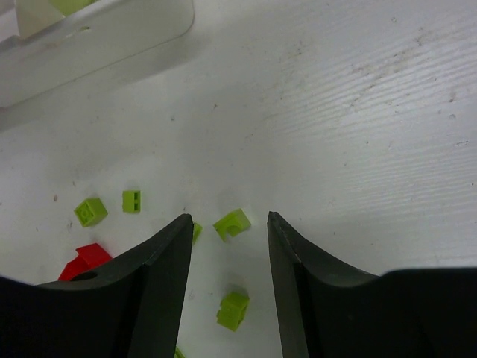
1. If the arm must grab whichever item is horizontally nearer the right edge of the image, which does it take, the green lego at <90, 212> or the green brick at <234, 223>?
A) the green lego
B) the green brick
B)
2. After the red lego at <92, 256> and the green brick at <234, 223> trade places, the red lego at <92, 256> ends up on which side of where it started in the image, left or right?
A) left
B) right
B)
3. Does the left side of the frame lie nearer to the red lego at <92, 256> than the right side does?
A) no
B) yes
B)
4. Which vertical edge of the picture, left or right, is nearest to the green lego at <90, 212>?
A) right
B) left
B)
